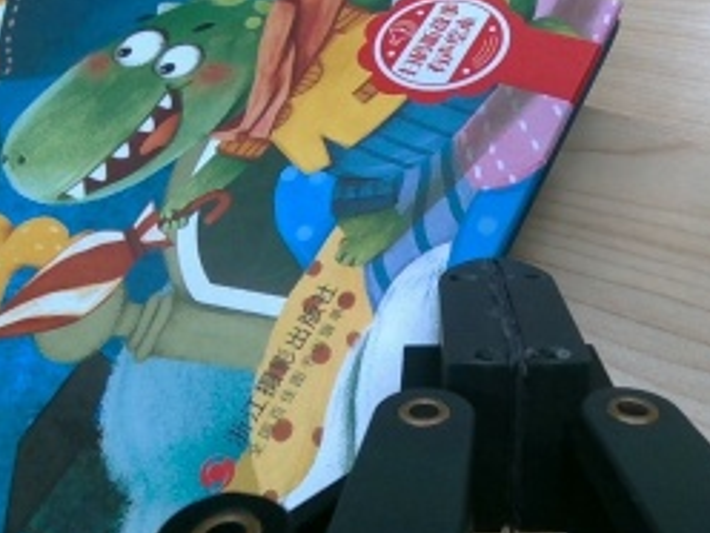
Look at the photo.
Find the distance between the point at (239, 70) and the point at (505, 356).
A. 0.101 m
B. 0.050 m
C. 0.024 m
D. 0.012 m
A.
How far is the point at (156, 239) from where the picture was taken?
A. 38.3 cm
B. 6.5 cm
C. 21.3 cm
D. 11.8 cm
D.
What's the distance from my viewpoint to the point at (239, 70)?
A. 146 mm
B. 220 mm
A.
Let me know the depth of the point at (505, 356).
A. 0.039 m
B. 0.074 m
B.
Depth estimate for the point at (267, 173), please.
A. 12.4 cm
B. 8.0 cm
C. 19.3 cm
A.
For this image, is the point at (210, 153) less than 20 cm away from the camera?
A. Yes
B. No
A.
